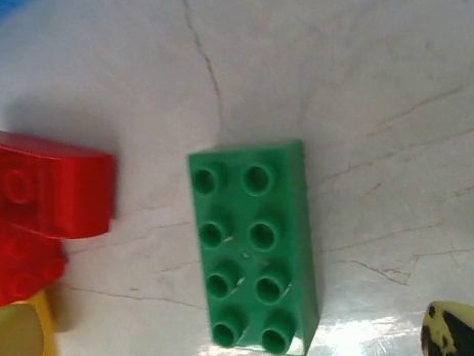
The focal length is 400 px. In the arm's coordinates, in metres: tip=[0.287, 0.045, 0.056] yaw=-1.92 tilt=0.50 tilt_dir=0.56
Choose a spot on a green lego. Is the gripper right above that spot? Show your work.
Green lego: at (248, 189)
Spot straight below the gripper: (263, 283)
Error right in the image ≈ -0.004 m
Error up in the image ≈ 0.027 m
Image right, in the arm's axes = (cos(yaw), sin(yaw)) = (cos(-1.92), sin(-1.92)) = (-0.342, -0.940)
Image up, in the arm's axes = (-sin(yaw), cos(yaw)) = (0.940, -0.342)
Move = error right × image right + error up × image up = -0.004 × (-0.342, -0.940) + 0.027 × (0.940, -0.342) = (0.027, -0.005) m
New position = tip + move = (0.287, 0.045) + (0.027, -0.005) = (0.314, 0.040) m
Distance to move = √(0.027² + (-0.005)²) = 0.027 m
Lined up (within 0.02 m)? 0.027 ≥ 0.02, so no
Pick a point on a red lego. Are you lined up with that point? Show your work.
Red lego: at (52, 189)
Spot straight below the gripper: (263, 283)
Error right in the image ≈ -0.082 m
Error up in the image ≈ 0.020 m
Image right, in the arm's axes = (cos(yaw), sin(yaw)) = (cos(-1.92), sin(-1.92)) = (-0.342, -0.940)
Image up, in the arm's axes = (-sin(yaw), cos(yaw)) = (0.940, -0.342)
Move = error right × image right + error up × image up = -0.082 × (-0.342, -0.940) + 0.020 × (0.940, -0.342) = (0.047, 0.070) m
New position = tip + move = (0.287, 0.045) + (0.047, 0.070) = (0.334, 0.115) m
Distance to move = √(0.047² + 0.070²) = 0.084 m
Lined up (within 0.02 m)? 0.084 ≥ 0.02, so no
